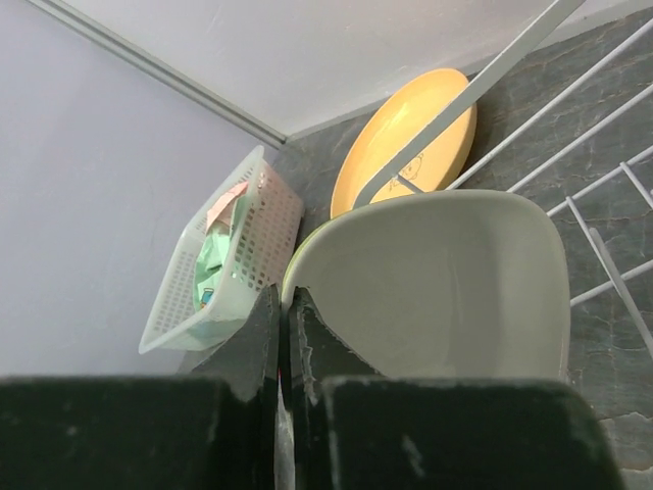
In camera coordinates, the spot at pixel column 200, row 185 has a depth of 36.1 in.
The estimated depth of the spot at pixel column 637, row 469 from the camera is 8.1 in.
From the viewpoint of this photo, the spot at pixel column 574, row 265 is 10.7 in away.
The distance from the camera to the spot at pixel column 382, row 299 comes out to 6.3 in.
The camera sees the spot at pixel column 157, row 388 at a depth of 1.3 in.
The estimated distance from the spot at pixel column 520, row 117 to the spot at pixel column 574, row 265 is 5.9 in.
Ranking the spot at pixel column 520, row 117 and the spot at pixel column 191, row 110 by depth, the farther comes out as the spot at pixel column 191, row 110.
